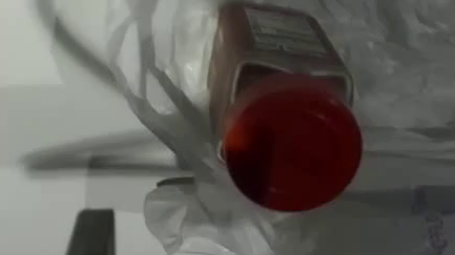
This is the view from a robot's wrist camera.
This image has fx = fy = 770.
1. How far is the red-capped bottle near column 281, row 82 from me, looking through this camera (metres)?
Maybe 0.251 metres.
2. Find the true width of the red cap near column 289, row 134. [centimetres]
I'd say 4.4 centimetres.
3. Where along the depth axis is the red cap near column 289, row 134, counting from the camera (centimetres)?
24.2 centimetres, roughly.
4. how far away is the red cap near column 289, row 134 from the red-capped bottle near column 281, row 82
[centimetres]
It's about 2.0 centimetres.
